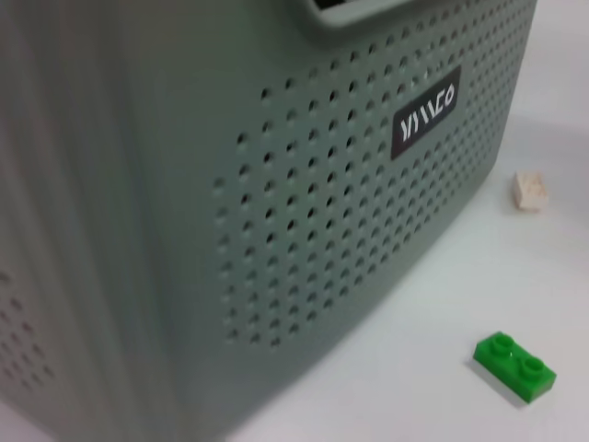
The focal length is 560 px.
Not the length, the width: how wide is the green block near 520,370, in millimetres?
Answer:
17 mm
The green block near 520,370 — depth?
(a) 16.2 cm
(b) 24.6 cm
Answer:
(b) 24.6 cm
